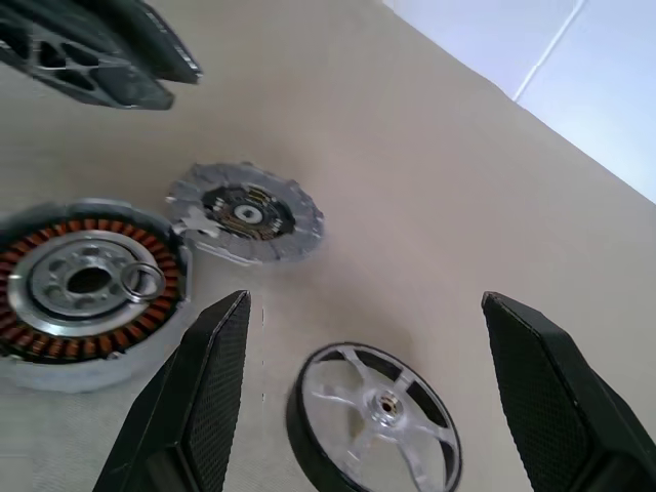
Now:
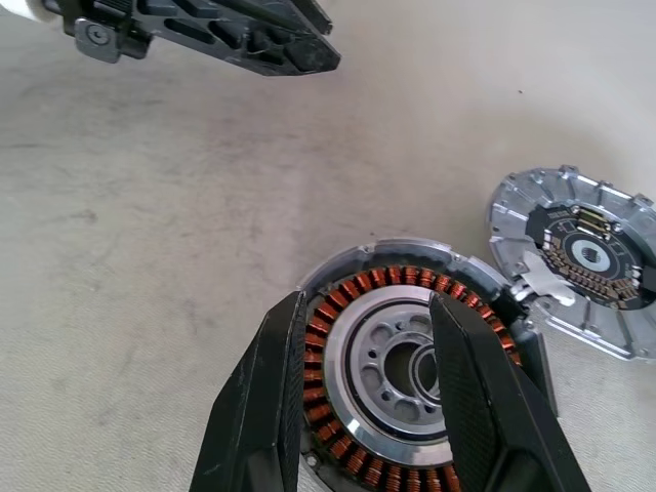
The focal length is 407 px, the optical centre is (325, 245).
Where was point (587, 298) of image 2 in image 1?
[233, 235]
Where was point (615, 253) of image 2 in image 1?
[267, 213]
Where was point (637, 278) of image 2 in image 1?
[277, 227]
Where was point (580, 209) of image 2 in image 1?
[251, 189]
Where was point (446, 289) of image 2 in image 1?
[130, 233]
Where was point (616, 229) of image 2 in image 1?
[273, 200]
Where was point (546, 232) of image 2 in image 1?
[219, 200]
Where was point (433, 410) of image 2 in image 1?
[97, 303]
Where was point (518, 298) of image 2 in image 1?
[177, 233]
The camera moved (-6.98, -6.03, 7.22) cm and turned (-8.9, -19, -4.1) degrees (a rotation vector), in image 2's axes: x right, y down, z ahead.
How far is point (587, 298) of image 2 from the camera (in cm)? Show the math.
Same point in image 1: (233, 235)
Lens distortion: small
Without the rotation = (233, 235) rotated by (8.9, 19, 4.1) degrees = (373, 170)
Shift in x = 373 - 587 = -214 px
Pixels from centre = 373 - 325 = 48 px
Depth = (focal length · move right - pixels from centre · move ahead) / shift = (407 · (-6.98) - 48 · 7.22) / (-214) = (-2840.86 - 346.56) / (-214) = -3187.42 / (-214) = 14.9 cm
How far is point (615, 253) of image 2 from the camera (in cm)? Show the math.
Same point in image 1: (267, 213)
Lens distortion: small
Without the rotation = (267, 213) rotated by (8.9, 19, 4.1) degrees = (409, 148)
Shift in x = 409 - 615 = -206 px
Pixels from centre = 409 - 325 = 84 px
Depth = (focal length · move right - pixels from centre · move ahead) / shift = (407 · (-6.98) - 84 · 7.22) / (-206) = (-2840.86 - 606.48) / (-206) = -3447.34 / (-206) = 16.7 cm
